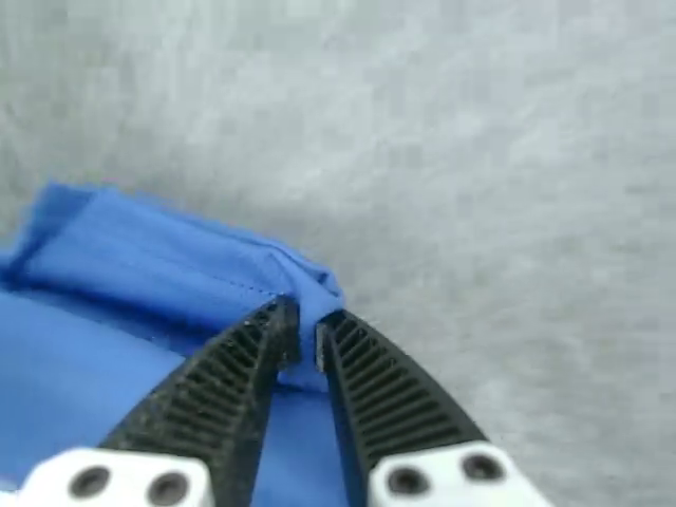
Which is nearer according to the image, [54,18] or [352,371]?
[352,371]

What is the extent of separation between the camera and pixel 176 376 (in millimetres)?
98

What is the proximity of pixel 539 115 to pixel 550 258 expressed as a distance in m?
0.050

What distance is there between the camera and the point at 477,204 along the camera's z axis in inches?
6.60

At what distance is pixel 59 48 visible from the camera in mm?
153

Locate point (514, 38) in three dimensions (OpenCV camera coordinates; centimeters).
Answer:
(6.0, -6.9, 15.8)

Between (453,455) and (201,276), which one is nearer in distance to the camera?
(453,455)

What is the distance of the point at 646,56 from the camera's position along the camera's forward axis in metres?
0.161

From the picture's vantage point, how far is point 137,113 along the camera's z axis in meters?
0.158

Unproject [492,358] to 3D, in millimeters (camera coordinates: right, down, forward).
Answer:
(60, 41, 179)

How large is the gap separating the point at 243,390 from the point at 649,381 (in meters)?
0.165

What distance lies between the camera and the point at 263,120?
160mm

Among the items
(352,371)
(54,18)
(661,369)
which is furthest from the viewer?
(661,369)

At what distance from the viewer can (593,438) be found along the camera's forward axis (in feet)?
0.612

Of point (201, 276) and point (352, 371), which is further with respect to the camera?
point (201, 276)

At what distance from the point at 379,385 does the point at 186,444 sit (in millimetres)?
40

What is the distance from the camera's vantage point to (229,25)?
0.504ft

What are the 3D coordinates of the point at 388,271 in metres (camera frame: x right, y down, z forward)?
(0.021, 0.009, 0.171)

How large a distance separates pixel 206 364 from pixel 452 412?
51 millimetres

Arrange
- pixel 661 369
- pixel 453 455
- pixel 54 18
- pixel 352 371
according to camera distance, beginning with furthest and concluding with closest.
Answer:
1. pixel 661 369
2. pixel 54 18
3. pixel 352 371
4. pixel 453 455

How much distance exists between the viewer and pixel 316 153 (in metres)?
0.162

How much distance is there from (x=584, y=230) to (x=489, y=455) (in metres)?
0.121

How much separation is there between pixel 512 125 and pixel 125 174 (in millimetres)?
132
